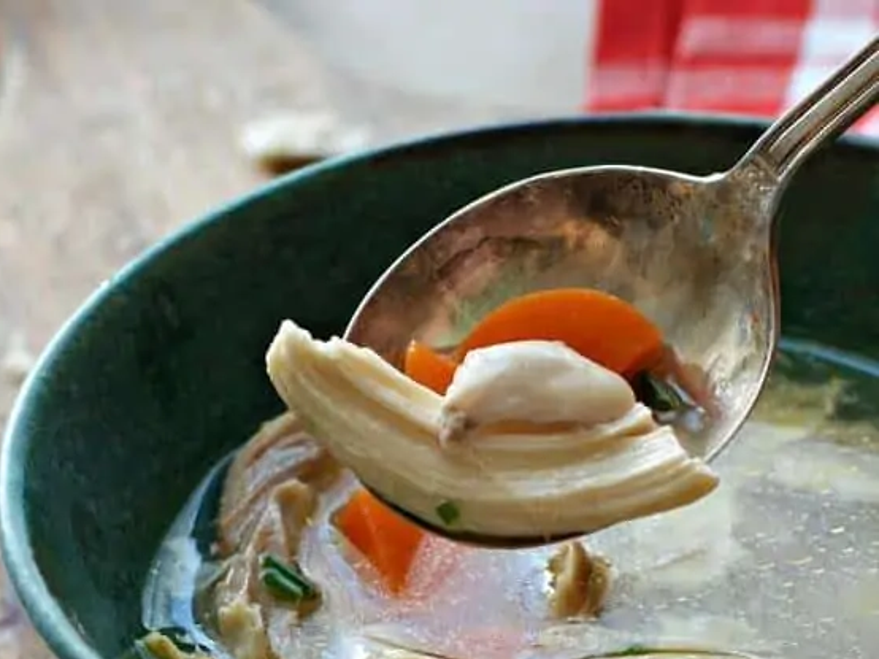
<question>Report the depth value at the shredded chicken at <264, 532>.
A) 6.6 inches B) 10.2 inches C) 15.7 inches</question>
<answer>C)</answer>
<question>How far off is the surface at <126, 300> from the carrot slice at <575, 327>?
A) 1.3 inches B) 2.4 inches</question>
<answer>B)</answer>
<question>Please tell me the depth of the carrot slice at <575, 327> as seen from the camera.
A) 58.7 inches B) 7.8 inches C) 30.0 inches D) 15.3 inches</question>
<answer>D)</answer>
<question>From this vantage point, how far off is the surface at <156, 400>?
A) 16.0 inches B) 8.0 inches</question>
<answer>A)</answer>
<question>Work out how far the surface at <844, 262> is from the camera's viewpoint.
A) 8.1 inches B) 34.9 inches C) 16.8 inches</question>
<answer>C)</answer>
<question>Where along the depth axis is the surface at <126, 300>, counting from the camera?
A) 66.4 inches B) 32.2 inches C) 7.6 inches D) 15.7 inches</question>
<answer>D)</answer>
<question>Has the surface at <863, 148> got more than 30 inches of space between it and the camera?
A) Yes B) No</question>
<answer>B)</answer>
